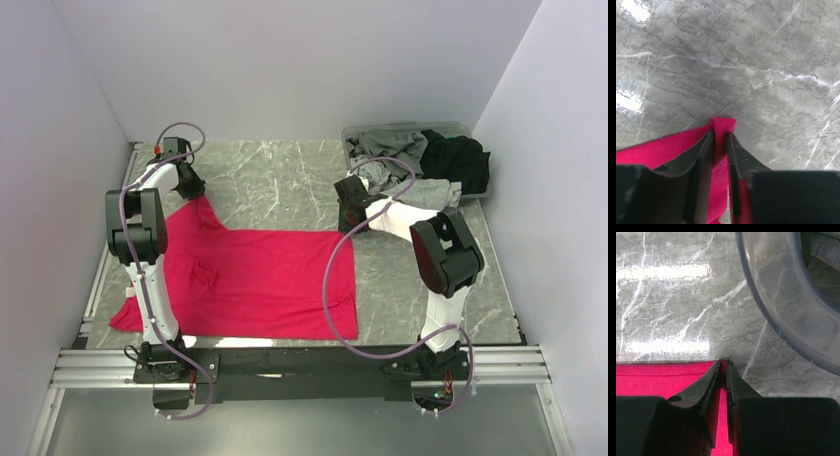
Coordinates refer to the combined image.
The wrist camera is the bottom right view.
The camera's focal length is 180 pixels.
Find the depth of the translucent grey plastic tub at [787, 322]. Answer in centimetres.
13.6 cm
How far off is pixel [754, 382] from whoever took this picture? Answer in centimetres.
15.5 cm
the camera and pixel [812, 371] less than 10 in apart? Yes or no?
yes
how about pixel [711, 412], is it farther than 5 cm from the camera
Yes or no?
yes
